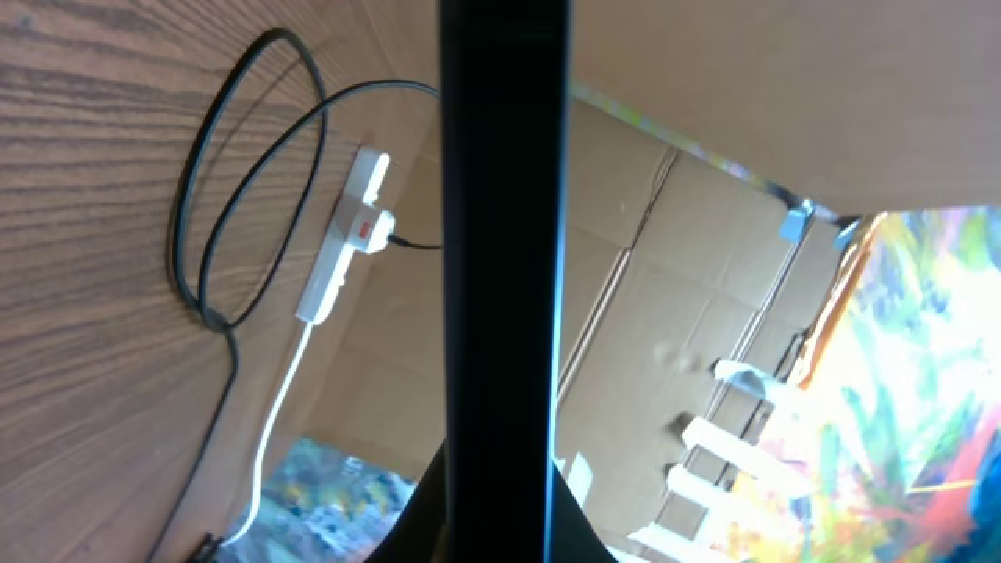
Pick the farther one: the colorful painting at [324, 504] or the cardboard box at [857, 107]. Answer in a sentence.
Depth comparison of the colorful painting at [324, 504] and the cardboard box at [857, 107]: the farther is the colorful painting.
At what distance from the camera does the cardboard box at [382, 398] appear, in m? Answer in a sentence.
Looking through the camera, the cardboard box at [382, 398] is about 1.013m away.
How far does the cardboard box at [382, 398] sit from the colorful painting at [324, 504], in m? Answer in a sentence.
The estimated distance from the cardboard box at [382, 398] to the colorful painting at [324, 504] is 0.264m.
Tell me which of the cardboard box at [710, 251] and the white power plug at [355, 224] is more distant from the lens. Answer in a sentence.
Of the cardboard box at [710, 251] and the white power plug at [355, 224], the camera is farther from the cardboard box.
